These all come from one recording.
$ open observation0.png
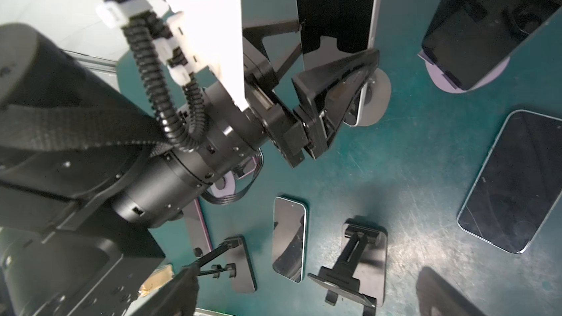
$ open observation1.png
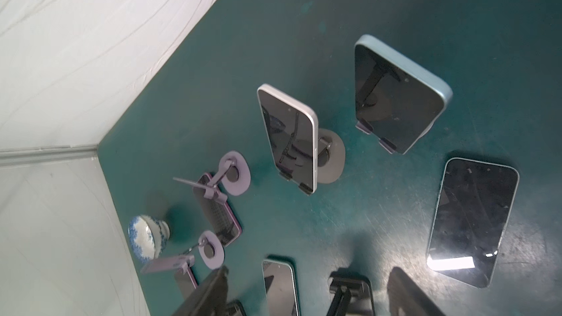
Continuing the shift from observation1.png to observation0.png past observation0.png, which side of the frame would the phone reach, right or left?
Left.
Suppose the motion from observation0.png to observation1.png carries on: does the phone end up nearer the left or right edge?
Right.
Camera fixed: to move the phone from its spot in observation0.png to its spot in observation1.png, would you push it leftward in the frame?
No.
